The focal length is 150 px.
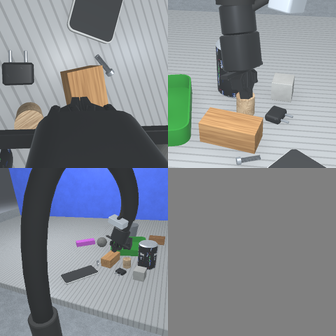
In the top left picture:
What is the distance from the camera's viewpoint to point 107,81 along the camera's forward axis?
0.242m

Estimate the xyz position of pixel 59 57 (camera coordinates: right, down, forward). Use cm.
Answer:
(-3.5, -3.8, 20.9)

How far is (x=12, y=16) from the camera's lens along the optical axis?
0.179 m

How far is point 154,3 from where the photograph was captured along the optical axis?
258mm

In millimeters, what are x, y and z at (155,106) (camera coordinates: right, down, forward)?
(128, 40, 284)

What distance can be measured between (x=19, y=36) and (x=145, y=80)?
0.710 feet

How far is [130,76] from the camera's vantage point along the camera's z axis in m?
0.257

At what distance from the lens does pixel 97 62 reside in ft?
0.759

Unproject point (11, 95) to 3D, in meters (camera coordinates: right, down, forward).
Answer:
(-0.098, 0.015, 0.190)

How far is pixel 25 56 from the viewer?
0.182 m

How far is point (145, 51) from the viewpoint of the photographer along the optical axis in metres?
0.262

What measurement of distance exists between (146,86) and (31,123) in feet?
0.670

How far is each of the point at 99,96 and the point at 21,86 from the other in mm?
106

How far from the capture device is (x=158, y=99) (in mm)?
285

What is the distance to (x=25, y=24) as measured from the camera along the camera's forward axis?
18.6 centimetres
